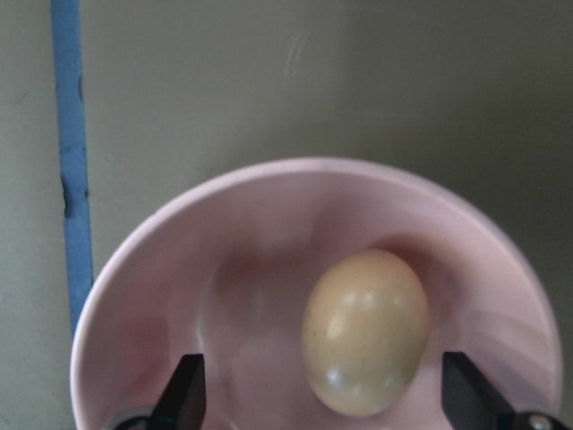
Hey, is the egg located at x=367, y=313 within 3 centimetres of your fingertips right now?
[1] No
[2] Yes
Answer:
1
